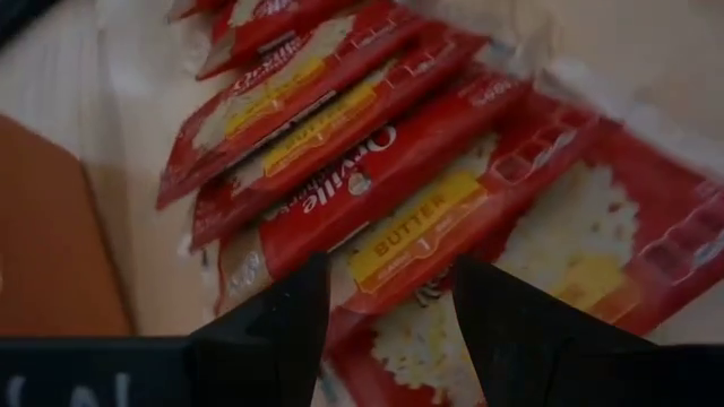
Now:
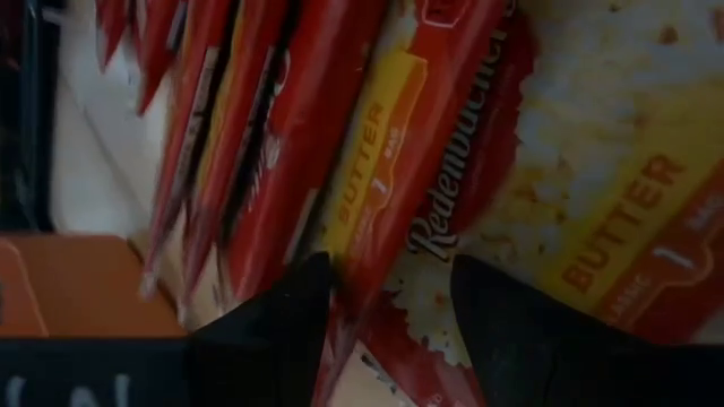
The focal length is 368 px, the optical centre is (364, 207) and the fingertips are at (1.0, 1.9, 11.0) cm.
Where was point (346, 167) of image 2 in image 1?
[396, 221]
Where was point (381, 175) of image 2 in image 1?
[428, 239]
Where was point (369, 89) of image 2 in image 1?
[437, 185]
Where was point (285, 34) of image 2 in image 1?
[398, 119]
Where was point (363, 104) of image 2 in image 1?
[429, 191]
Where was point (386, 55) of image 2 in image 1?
[459, 173]
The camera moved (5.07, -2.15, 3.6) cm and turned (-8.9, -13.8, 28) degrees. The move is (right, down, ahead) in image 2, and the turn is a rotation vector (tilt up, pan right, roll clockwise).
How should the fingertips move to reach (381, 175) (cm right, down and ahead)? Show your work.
Same point in image 1: (428, 239)
Lens distortion: small
Without the rotation = (428, 239) rotated by (8.9, 13.8, -28) degrees = (516, 125)
Parallax in x = 516 - 381 = 135 px
Pixels from centre = 516 - 364 = 152 px
Depth = (focal length * move right - pixels from centre * move ahead) / parallax = (368 * 5.07 - 152 * 3.6) / 135 = (1865.76 - 547.2) / 135 = 1318.56 / 135 = 9.8 cm
Right of the camera = (x - centre x) * depth / focal length = (381 - 364) * 9.8 / 368 = 0.5 cm
Down from the camera = (y - centre y) * depth / focal length = (175 - 207) * 9.8 / 368 = -0.9 cm
Offset = (right, down, depth) - fingertips = (0.5, -0.9, 9.8) - (1.0, 1.9, 11.0) = (-0.5, -2.8, -1.2) cm
Is that point where the fingertips would close? no
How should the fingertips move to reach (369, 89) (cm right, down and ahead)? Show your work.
Same point in image 1: (437, 185)
Lens distortion: small
Without the rotation = (437, 185) rotated by (8.9, 13.8, -28) degrees = (500, 66)
Parallax in x = 500 - 369 = 131 px
Pixels from centre = 500 - 364 = 136 px
Depth = (focal length * move right - pixels from centre * move ahead) / parallax = (368 * 5.07 - 136 * 3.6) / 131 = (1865.76 - 489.6) / 131 = 1376.16 / 131 = 10.5 cm
Right of the camera = (x - centre x) * depth / focal length = (369 - 364) * 10.5 / 368 = 0.1 cm
Down from the camera = (y - centre y) * depth / focal length = (89 - 207) * 10.5 / 368 = -3.4 cm
Offset = (right, down, depth) - fingertips = (0.1, -3.4, 10.5) - (1.0, 1.9, 11.0) = (-0.9, -5.3, -0.5) cm
Is that point where the fingertips would close? no
